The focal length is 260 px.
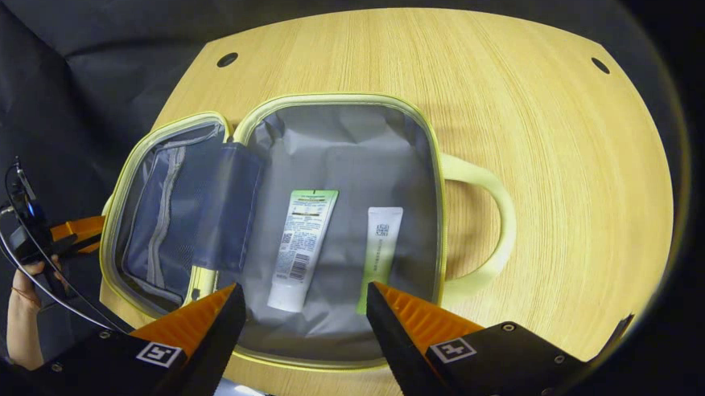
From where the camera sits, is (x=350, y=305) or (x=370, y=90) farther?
(x=370, y=90)

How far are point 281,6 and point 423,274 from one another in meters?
0.63

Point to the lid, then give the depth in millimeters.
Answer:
(184, 207), 287 millimeters

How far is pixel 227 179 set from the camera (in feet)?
0.82

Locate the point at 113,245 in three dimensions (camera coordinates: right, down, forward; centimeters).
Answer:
(-32.1, 8.5, 24.2)

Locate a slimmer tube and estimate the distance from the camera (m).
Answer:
(379, 251), 0.256 m

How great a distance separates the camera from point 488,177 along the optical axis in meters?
0.22

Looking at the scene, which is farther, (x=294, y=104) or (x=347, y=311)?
(x=294, y=104)

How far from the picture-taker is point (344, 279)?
26.2cm

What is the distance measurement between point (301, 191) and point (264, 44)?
43.6 cm

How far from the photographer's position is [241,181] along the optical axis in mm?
267

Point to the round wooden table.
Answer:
(555, 166)

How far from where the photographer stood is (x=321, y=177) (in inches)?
12.32

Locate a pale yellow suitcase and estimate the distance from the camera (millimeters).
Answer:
[336, 100], 272 millimeters

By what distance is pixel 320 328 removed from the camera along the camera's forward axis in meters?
0.24

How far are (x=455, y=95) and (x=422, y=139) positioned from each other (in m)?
0.15

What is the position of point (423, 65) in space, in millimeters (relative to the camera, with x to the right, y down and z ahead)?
(128, -238, 365)

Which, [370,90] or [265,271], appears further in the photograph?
[370,90]

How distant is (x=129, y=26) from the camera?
1.113 ft

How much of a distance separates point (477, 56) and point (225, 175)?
1.485ft

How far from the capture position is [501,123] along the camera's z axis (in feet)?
1.00
